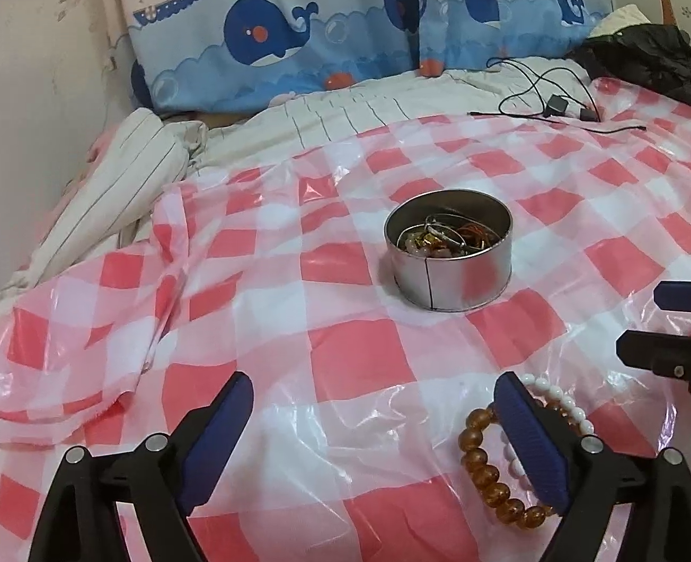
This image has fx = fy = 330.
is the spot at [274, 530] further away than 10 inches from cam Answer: no
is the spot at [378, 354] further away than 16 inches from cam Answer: no
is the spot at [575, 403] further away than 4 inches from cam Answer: yes
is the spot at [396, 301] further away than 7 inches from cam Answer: yes
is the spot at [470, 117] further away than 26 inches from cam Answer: no
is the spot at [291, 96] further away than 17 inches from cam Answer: yes
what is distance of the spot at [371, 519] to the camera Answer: 4.8 inches
